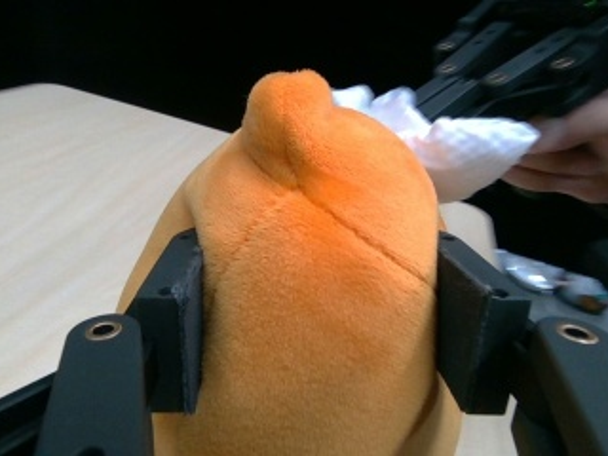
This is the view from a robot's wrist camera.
Judging by depth only, is the surface at <447, 139> nearer to the viewer than the surface at <225, 190>? Answer yes or no.
=> No.
Distance from camera to the surface at <84, 247>: does it exceed 20 cm? Answer yes or no.
=> Yes.
Can you tell how far the surface at <162, 371> is from the camera?
=> That's 7.0 cm.
Camera distance of the surface at <295, 320>?
=> Roughly 8.0 cm.
